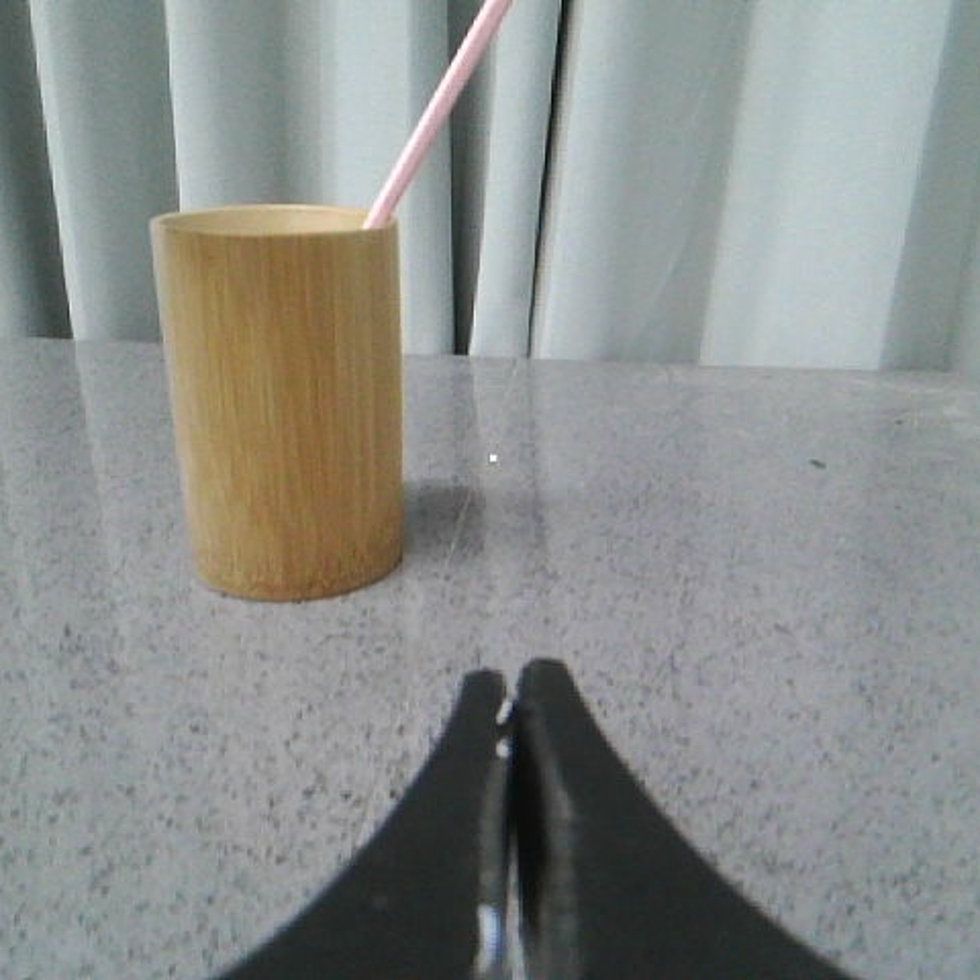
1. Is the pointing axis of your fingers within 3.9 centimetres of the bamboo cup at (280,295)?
No.
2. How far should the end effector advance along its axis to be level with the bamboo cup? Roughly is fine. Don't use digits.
Twenty-two centimetres.
